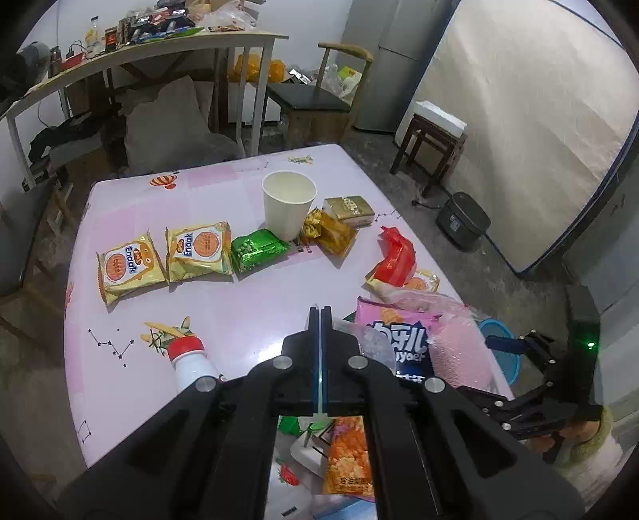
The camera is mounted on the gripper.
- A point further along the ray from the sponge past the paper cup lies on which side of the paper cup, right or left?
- Left
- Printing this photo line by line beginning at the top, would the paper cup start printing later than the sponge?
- No
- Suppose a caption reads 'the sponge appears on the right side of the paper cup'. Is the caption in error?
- No
